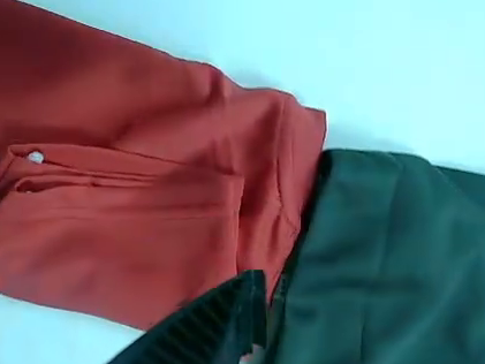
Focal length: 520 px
Input: What's the camera depth reading for the folded dark green shirt at pixel (x=431, y=226) (metres)?
Output: Estimated at 0.252 m.
Input: Could you work out the distance between the folded dark green shirt at pixel (x=431, y=226) and pixel (x=427, y=72) (metres)?
Output: That's roughly 0.089 m.
Input: nearer the camera? pixel (x=427, y=72) or pixel (x=285, y=225)
Output: Pixel (x=285, y=225) sits closer.
Input: Pixel (x=239, y=73) closer than 0.2 m to the lens? (Y/N)
Output: N
Input: If I'm looking through this camera, how far away is pixel (x=90, y=27) (metres)?
Output: That's 0.250 m.
Input: How much distance separates the camera from pixel (x=347, y=315) (metres)?
Output: Maybe 0.249 m.
Input: Looking at this photo, what's the depth of pixel (x=354, y=316) (metres)?
Output: The camera is 0.249 m from pixel (x=354, y=316).
Input: what is distance of pixel (x=203, y=25) to the camera
I need it in metres.
Output: Somewhere near 0.266 m.
